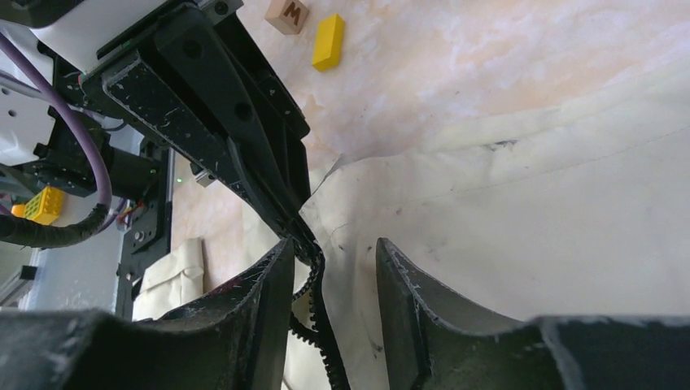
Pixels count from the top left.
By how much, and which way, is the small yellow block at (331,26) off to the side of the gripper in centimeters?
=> Left by 0.8 centimetres
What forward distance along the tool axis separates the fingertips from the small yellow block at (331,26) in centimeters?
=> 25.8 centimetres
